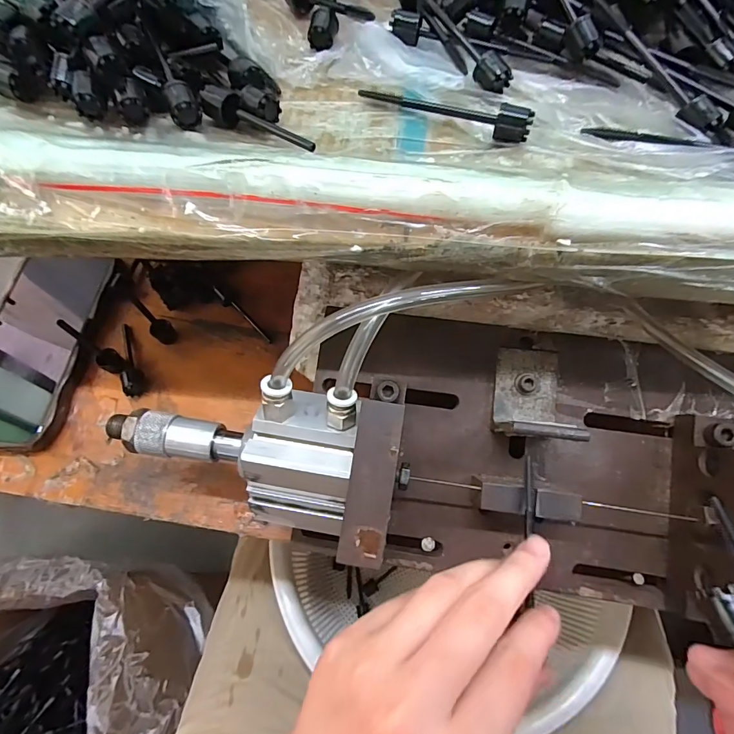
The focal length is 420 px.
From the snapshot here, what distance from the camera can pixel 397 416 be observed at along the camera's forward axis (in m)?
0.186

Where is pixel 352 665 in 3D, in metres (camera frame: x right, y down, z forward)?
(-0.005, 0.108, 0.154)

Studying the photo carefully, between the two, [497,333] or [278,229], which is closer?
[278,229]

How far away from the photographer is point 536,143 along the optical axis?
0.205 meters

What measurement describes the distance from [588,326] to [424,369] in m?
0.110

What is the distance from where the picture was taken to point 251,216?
18.4cm

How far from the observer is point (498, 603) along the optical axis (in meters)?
0.158

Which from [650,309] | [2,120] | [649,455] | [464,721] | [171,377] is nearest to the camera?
[464,721]

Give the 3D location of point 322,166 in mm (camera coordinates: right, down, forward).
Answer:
(-19, -85, 179)

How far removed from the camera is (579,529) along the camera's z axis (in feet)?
0.788

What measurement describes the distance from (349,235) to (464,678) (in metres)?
0.172

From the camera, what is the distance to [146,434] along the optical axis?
8.79 inches

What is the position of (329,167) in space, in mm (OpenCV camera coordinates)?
(-16, -84, 178)

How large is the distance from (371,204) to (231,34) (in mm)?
139

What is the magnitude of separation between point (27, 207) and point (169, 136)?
0.236 feet

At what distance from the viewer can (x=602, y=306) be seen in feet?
0.921

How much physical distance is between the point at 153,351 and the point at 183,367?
2.7 cm

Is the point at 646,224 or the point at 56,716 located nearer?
the point at 646,224

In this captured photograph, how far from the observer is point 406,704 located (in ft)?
0.440

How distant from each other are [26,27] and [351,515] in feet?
0.916

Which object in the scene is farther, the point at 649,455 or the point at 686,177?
the point at 649,455

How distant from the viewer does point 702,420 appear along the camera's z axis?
0.741 ft

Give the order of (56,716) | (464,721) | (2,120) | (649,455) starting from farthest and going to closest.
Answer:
(56,716) → (649,455) → (2,120) → (464,721)
